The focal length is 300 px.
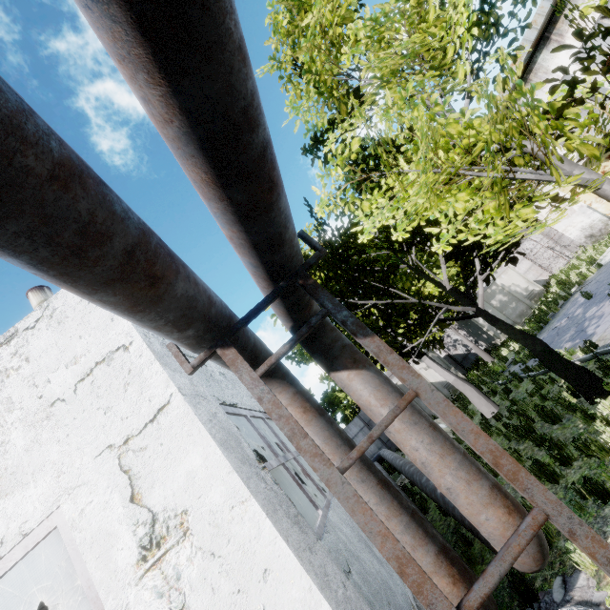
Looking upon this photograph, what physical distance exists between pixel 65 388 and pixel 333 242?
6.67 metres

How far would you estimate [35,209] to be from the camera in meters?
1.18

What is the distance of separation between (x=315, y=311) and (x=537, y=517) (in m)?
2.96

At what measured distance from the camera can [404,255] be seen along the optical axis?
11195mm

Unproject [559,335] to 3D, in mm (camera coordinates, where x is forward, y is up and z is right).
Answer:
(13070, -1287, 10885)

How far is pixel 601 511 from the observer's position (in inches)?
185

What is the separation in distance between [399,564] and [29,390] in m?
5.08

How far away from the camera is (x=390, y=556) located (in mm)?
2098

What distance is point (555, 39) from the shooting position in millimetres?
15820

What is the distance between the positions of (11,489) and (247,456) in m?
2.91

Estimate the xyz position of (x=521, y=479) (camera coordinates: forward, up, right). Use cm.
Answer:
(216, -124, 153)

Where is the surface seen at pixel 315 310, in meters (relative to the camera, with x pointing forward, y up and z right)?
(4.30, -0.07, 0.15)

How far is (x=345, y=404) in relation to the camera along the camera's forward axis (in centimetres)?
3266

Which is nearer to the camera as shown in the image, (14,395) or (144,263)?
(144,263)

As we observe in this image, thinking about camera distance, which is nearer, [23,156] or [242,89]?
[23,156]

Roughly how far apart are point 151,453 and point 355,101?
15.5ft

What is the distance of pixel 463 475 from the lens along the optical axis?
360cm

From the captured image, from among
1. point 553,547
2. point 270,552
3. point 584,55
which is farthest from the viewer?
point 584,55

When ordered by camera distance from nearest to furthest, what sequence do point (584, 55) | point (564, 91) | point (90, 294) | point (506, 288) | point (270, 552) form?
point (90, 294), point (270, 552), point (564, 91), point (506, 288), point (584, 55)

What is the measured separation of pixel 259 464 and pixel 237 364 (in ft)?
8.13

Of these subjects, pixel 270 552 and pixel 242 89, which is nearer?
pixel 242 89

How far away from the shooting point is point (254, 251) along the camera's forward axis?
97.3 inches

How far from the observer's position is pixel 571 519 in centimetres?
204
